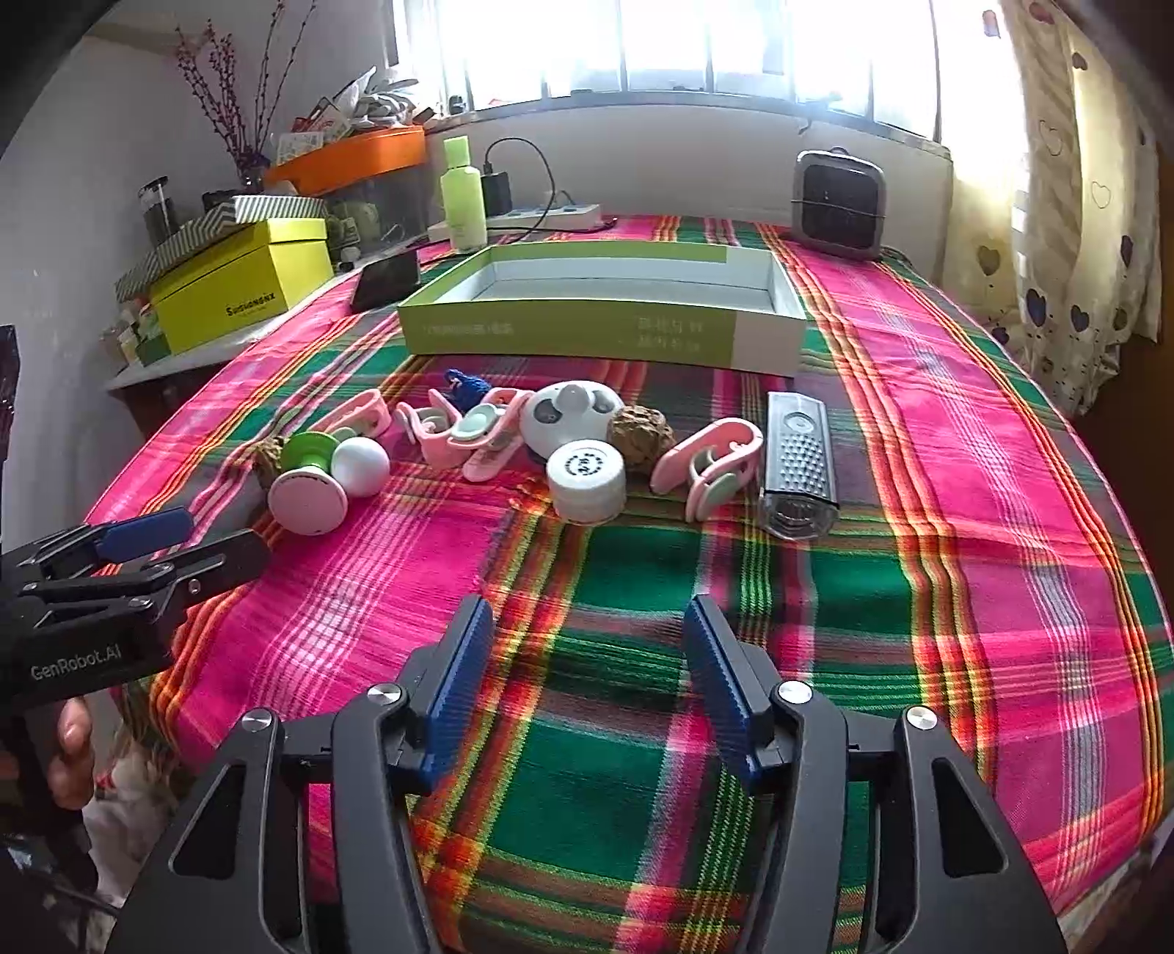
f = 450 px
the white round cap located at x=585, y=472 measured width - 25 mm.
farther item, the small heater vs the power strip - The power strip.
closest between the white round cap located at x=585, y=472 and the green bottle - The white round cap.
